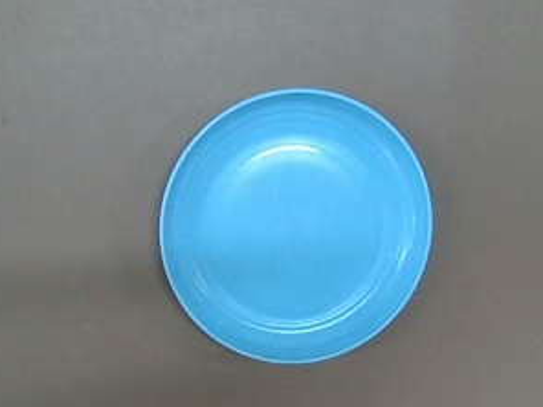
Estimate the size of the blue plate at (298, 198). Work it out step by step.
Real span ≈ 19.7 cm
Edges: (296, 90), (296, 362)
Span in pixels = 362 − 90 = 272 px
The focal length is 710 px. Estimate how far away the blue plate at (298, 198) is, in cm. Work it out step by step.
Distance from the camera = focal length × real span ÷ span in pixels = 710 × 19.7 ÷ 272 = 51.4 cm
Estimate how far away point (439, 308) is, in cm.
56.5
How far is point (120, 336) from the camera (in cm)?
53.2
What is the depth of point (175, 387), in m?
0.548
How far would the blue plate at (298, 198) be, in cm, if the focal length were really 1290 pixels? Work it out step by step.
Distance from the camera = focal length × real span ÷ span in pixels = 1290 × 19.7 ÷ 272 = 93.4 cm
